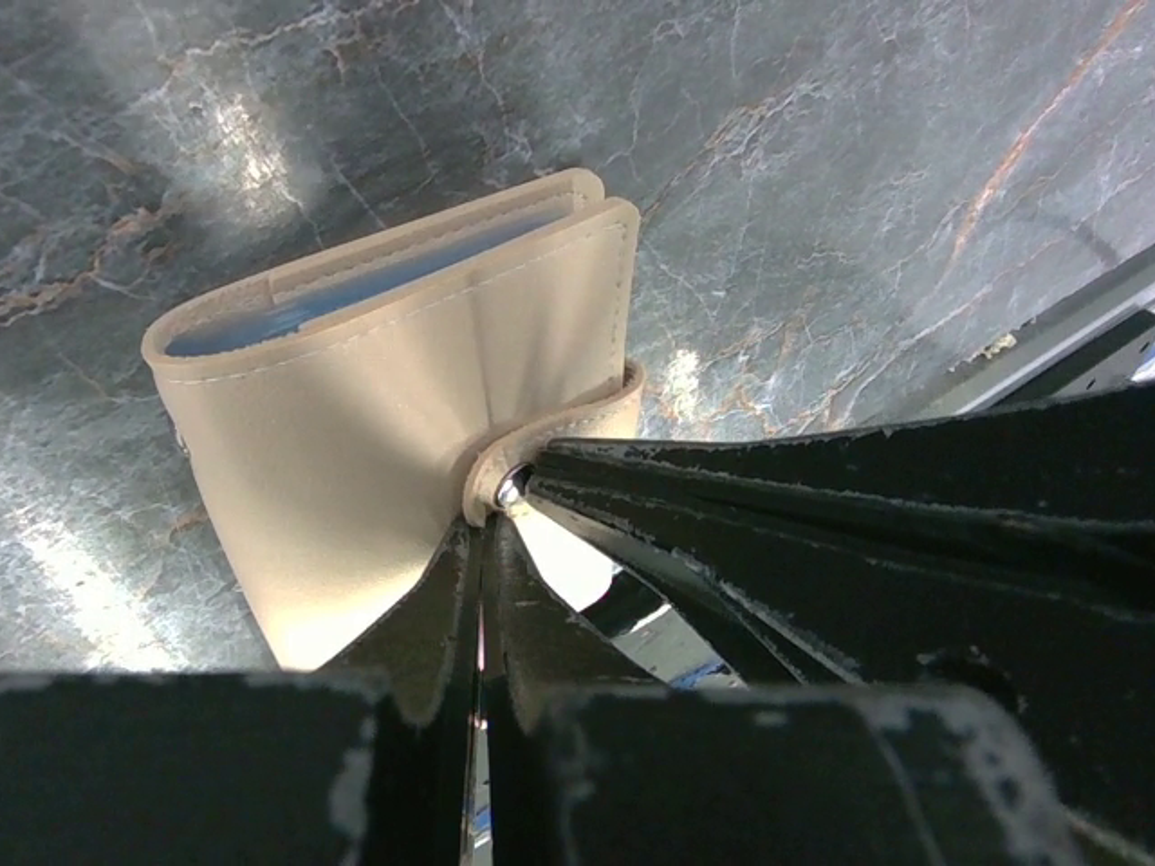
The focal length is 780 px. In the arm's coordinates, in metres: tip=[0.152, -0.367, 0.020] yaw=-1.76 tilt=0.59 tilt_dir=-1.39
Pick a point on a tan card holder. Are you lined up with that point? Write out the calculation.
Tan card holder: at (370, 374)
Going straight down, the gripper lands at: (442, 486)
Error right in the picture ≈ -0.020 m
Error up in the picture ≈ 0.046 m
Picture right, in the arm's axes = (cos(yaw), sin(yaw)) = (cos(-1.76), sin(-1.76)) = (-0.188, -0.982)
Picture up, in the arm's axes = (-sin(yaw), cos(yaw)) = (0.982, -0.188)
Move = error right × picture right + error up × picture up = -0.020 × (-0.188, -0.982) + 0.046 × (0.982, -0.188) = (0.049, 0.011) m
Goal = tip + move = (0.152, -0.367) + (0.049, 0.011) = (0.201, -0.356) m
Distance to move = √(0.049² + 0.011²) = 0.050 m
Lined up (within 0.02 m)? 0.050 ≥ 0.02, so no
